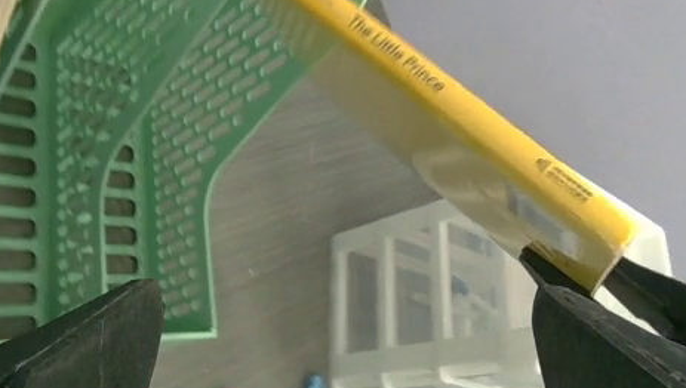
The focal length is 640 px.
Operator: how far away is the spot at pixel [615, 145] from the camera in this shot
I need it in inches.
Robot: I'd estimate 30.6 inches.
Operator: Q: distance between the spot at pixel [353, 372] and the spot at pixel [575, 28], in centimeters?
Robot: Roughly 49.3 centimeters in a straight line.
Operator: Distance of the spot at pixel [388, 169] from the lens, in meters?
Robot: Maybe 0.803 meters.
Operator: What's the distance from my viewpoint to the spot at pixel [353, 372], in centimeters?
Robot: About 61.8 centimeters from the camera.
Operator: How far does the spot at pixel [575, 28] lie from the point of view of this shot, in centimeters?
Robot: Depth: 78.0 centimeters.
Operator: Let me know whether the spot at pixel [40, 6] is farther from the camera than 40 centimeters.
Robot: no
